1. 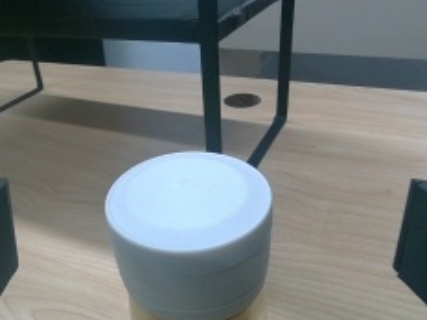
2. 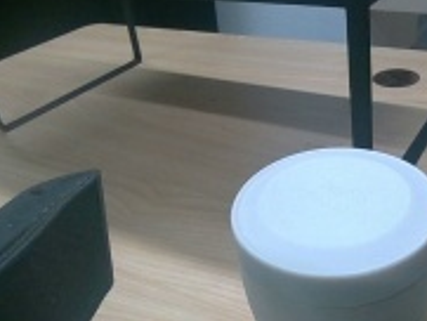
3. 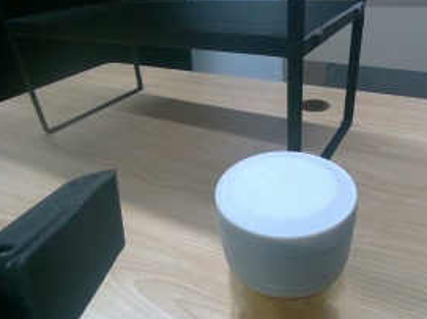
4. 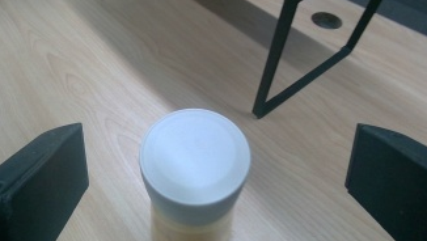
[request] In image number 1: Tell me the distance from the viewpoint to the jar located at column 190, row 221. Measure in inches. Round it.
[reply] The jar located at column 190, row 221 sits 5 inches from the camera.
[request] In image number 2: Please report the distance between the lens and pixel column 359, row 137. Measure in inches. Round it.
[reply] Relative to the camera, pixel column 359, row 137 sits at a depth of 15 inches.
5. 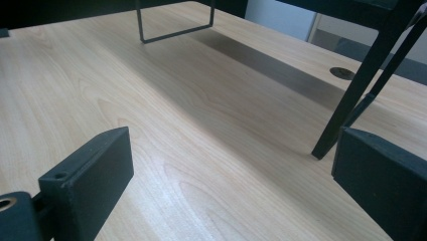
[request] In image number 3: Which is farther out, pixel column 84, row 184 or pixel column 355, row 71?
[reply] Given pixel column 84, row 184 and pixel column 355, row 71, the farther one from the lens is pixel column 355, row 71.
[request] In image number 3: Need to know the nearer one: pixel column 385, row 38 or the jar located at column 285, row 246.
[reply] Pixel column 385, row 38 and the jar located at column 285, row 246 differ in depth, and the closer of them is the jar located at column 285, row 246.
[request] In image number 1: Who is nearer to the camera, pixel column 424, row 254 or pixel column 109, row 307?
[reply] Of pixel column 424, row 254 and pixel column 109, row 307, nearest the camera position is pixel column 424, row 254.
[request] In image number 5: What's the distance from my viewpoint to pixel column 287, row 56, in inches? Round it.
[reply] Along the camera's viewing axis, pixel column 287, row 56 is 26 inches out.
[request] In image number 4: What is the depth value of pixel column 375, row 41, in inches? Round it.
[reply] The depth at pixel column 375, row 41 is 24 inches.
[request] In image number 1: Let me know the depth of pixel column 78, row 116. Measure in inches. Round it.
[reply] Looking through the camera, pixel column 78, row 116 is about 27 inches away.
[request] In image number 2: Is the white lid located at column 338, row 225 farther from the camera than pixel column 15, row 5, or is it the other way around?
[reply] Between the white lid located at column 338, row 225 and pixel column 15, row 5, the object deeper in the scene is pixel column 15, row 5.
